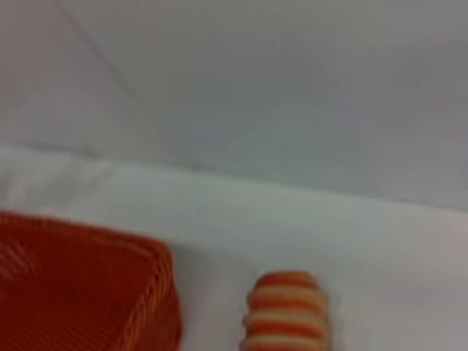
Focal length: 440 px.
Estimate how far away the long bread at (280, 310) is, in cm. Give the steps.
Physical span ~ 6.2 cm
Edge pixels: (248, 310), (328, 310)
Span in pixels = 328 - 248 = 80 px
Distance from the camera = focal length * physical span / span in pixels = 440 * 6.2 / 80 = 34.1 cm
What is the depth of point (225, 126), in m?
0.44
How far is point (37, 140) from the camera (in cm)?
62.8
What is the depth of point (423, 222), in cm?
37.4
